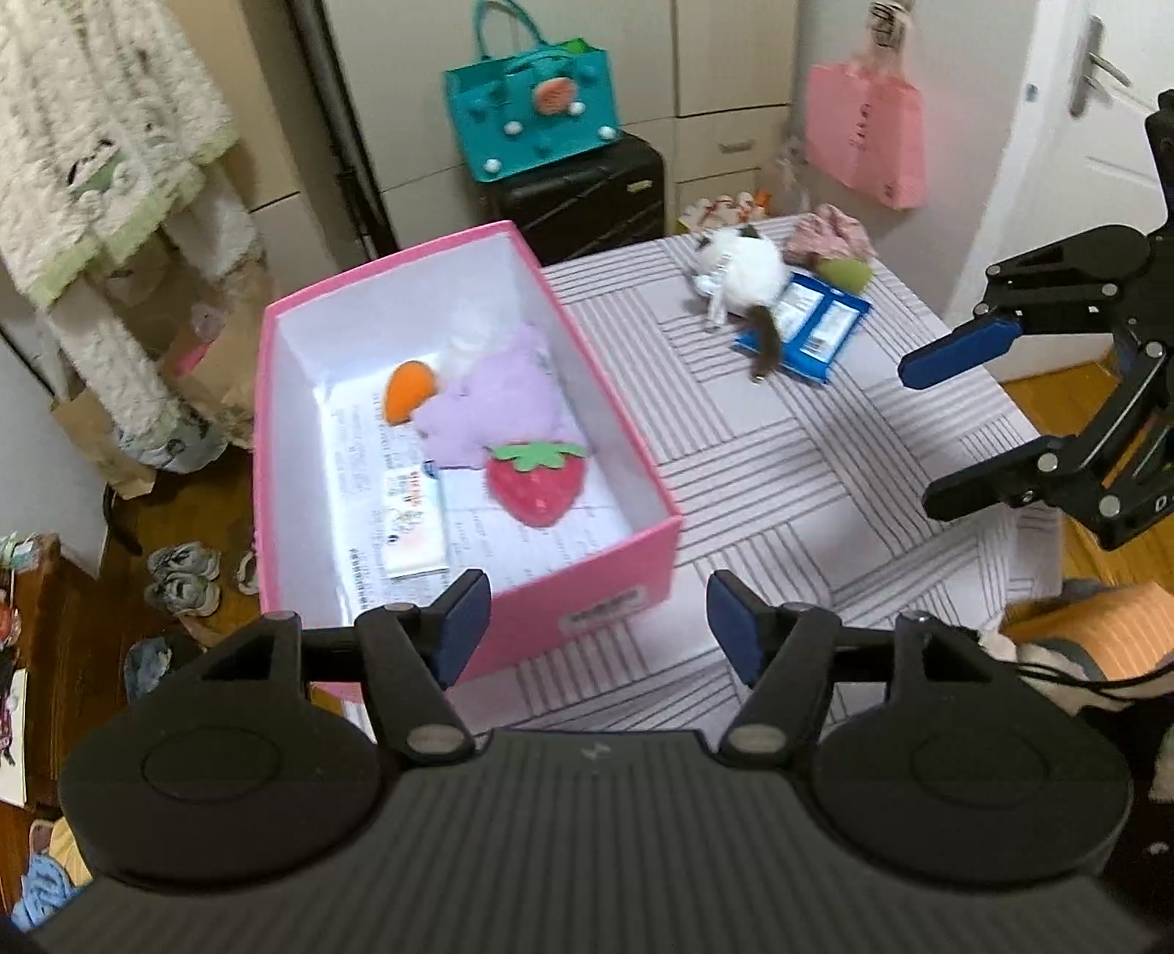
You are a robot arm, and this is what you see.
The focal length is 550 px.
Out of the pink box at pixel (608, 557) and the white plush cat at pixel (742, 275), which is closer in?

pink box

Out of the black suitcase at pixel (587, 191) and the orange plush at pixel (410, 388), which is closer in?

orange plush

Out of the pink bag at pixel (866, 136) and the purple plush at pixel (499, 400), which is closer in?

purple plush

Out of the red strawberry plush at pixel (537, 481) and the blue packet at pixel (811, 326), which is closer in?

red strawberry plush

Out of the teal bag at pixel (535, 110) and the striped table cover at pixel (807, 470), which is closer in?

striped table cover

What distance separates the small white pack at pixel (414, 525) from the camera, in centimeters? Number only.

34.3

